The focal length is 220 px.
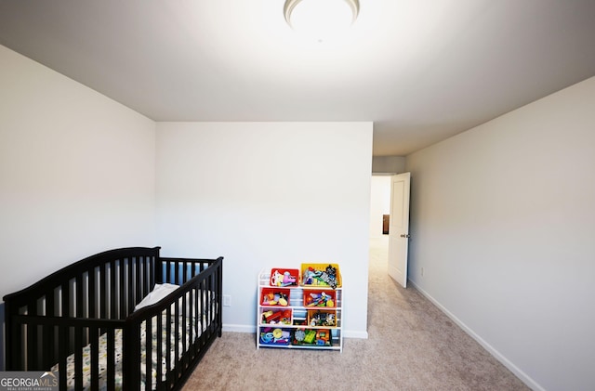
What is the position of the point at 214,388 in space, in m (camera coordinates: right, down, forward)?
(-0.64, 1.50, 1.69)

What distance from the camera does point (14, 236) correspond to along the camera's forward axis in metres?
1.33

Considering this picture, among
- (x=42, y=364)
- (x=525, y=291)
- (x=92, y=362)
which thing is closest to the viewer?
(x=92, y=362)

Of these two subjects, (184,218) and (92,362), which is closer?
(92,362)

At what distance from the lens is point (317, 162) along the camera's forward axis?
7.84ft

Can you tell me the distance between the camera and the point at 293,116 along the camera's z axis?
2236mm

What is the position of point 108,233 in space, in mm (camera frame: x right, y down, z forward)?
(-1681, 339, 1940)

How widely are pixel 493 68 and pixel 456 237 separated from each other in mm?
2084

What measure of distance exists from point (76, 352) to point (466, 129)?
3793 mm

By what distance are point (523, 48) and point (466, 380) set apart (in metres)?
2.41

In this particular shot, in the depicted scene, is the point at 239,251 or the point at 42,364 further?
the point at 239,251

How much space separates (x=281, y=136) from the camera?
7.89 ft

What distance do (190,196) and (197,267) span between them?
31.3 inches

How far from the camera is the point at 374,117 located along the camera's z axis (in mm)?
2195

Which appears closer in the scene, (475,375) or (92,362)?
(92,362)

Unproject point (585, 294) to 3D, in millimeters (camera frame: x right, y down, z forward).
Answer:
(1905, 658, 1445)

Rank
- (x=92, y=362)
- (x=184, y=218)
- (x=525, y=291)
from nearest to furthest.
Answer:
1. (x=92, y=362)
2. (x=525, y=291)
3. (x=184, y=218)

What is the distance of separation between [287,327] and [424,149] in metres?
3.31

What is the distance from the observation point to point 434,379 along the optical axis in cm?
182

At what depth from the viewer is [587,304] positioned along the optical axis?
144 cm

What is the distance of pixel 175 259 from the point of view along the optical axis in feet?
7.57

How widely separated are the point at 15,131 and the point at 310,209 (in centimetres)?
222

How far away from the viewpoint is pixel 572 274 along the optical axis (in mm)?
1517
